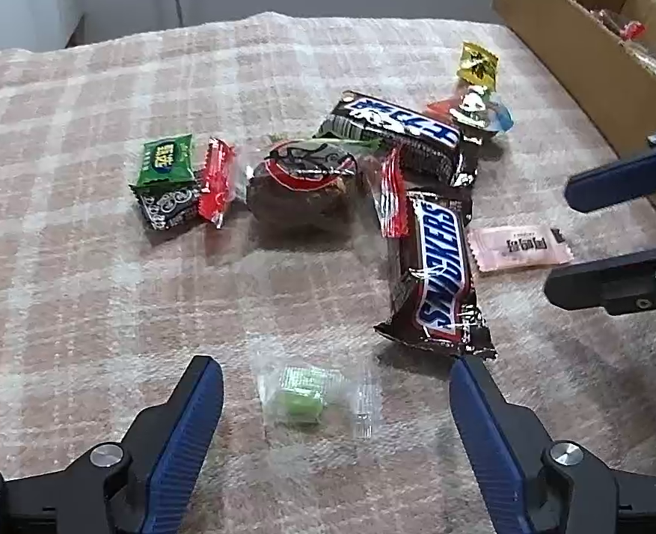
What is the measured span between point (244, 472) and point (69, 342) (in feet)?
0.25

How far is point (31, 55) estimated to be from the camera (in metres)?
0.24

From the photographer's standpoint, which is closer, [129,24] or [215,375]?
[215,375]

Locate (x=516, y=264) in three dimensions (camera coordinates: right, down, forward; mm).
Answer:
(78, 0, 179)

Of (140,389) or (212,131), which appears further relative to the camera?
(212,131)

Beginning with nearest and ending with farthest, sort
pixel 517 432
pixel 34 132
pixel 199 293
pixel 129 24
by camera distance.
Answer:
pixel 517 432 < pixel 199 293 < pixel 34 132 < pixel 129 24

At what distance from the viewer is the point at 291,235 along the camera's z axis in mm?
179

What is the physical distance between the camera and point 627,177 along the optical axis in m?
0.15

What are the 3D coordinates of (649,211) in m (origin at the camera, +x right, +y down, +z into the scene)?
(0.180, -0.029, 0.211)

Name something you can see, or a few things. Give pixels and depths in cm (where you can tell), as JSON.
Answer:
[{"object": "clear crinkled wrapper", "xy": [305, 389]}, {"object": "pink-and-cream checked tablecloth", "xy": [32, 287], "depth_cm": 15.3}]

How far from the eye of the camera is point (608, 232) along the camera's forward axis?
0.20m

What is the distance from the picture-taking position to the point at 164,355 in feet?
0.47

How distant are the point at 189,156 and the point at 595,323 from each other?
0.18m

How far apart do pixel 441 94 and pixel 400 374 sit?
0.17 meters

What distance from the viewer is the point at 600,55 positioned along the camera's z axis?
223 mm

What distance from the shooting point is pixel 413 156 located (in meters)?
0.20

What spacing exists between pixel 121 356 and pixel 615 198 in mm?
196

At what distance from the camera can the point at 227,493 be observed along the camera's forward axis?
0.12m
